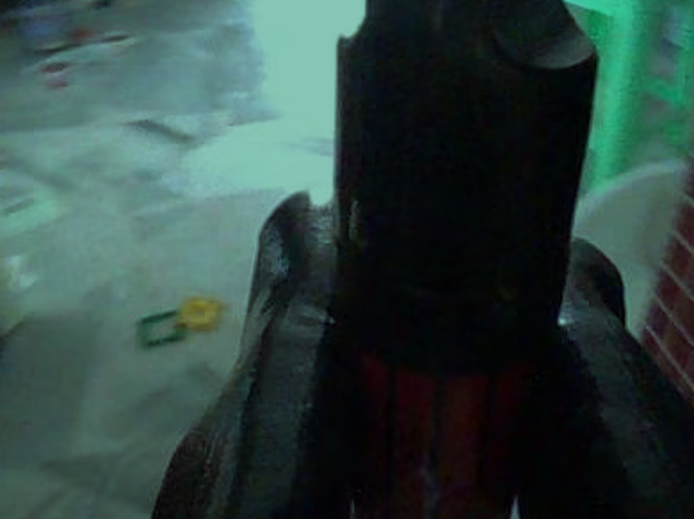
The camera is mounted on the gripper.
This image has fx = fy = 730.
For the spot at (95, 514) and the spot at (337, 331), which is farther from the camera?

I'd go with the spot at (95, 514).

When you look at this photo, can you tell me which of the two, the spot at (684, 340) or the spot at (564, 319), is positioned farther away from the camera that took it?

The spot at (684, 340), I'd say.

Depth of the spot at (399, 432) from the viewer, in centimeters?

About 7.6 centimetres.

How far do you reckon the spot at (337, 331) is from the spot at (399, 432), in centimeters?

Roughly 1.2 centimetres.

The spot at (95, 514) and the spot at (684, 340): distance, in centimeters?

About 74.5 centimetres, straight-line.

